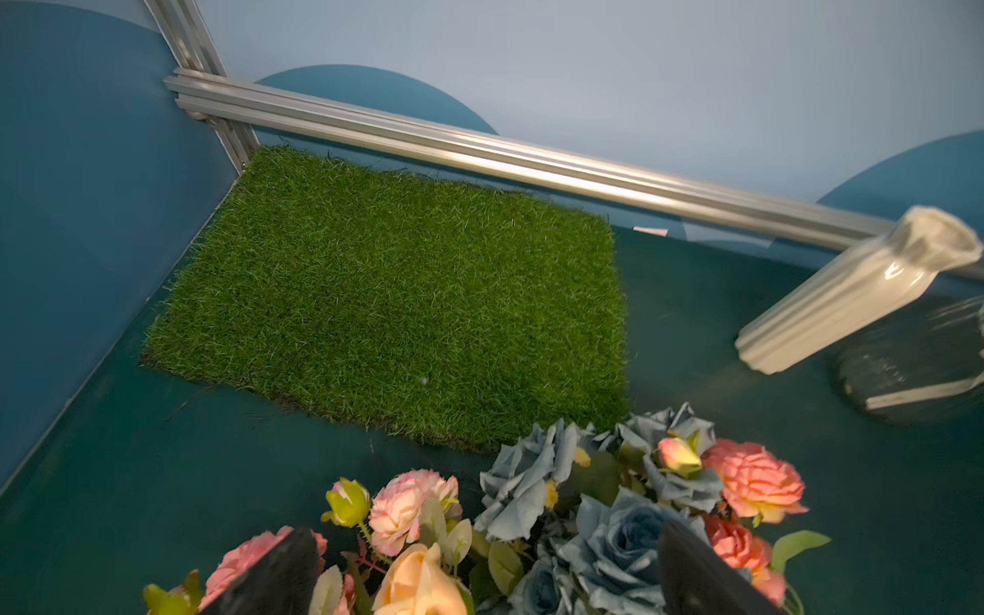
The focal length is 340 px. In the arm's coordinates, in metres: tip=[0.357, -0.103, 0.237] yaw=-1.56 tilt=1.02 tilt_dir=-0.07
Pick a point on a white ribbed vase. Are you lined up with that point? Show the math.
White ribbed vase: pixel (883, 272)
Where the gripper would land if lowered vertically: (451, 548)
Error right in the picture ≈ 0.321 m
Error up in the picture ≈ 0.173 m
Picture right, in the arm's axes = (cos(yaw), sin(yaw)) = (cos(-1.56), sin(-1.56)) = (0.011, -1.000)
Picture up, in the arm's axes = (-sin(yaw), cos(yaw)) = (1.000, 0.011)
Move = error right × picture right + error up × picture up = 0.321 × (0.011, -1.000) + 0.173 × (1.000, 0.011) = (0.177, -0.319) m
Goal = tip + move = (0.357, -0.103) + (0.177, -0.319) = (0.534, -0.422) m
Length of the move = √(0.177² + (-0.319)²) = 0.365 m
Lined up (within 0.02 m)? 0.365 ≥ 0.02, so no
